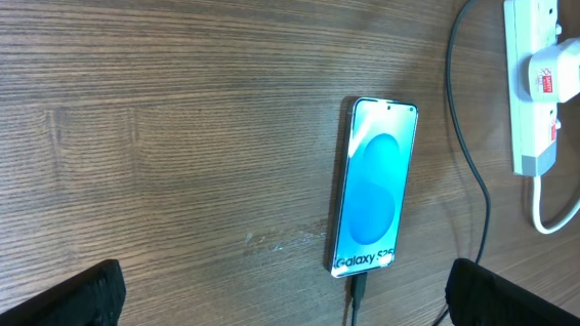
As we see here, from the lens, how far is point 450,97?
0.31m

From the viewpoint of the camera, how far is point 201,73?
0.634 feet

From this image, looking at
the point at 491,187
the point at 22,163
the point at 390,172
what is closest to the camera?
the point at 22,163

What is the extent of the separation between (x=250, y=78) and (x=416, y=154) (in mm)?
175

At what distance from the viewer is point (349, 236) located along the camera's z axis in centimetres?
27.0

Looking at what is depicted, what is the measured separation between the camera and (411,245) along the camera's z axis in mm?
328

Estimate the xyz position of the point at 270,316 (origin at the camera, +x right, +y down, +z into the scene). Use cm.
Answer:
(-1.5, 11.8, 25.6)

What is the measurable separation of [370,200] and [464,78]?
15.7 cm

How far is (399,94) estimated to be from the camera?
0.907 feet

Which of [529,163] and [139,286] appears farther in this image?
[529,163]

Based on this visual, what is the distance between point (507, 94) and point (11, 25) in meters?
0.42

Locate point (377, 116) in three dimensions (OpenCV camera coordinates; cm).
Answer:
(6.8, -3.6, 25.8)

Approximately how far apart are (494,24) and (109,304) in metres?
0.38

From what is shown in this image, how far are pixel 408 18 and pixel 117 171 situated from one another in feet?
0.79

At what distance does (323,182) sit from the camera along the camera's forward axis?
10.05 inches

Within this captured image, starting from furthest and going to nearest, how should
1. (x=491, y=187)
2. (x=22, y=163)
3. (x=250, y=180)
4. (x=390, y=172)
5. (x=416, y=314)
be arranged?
(x=491, y=187), (x=416, y=314), (x=390, y=172), (x=250, y=180), (x=22, y=163)

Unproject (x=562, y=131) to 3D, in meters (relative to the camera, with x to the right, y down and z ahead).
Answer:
(0.366, -0.042, 0.443)

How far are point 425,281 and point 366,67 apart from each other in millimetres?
238

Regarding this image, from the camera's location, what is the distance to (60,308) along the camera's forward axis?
0.07m

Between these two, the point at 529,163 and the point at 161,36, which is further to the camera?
the point at 529,163

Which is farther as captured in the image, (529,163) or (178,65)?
(529,163)

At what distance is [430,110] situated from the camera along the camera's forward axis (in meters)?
0.30

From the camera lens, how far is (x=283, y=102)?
0.22m
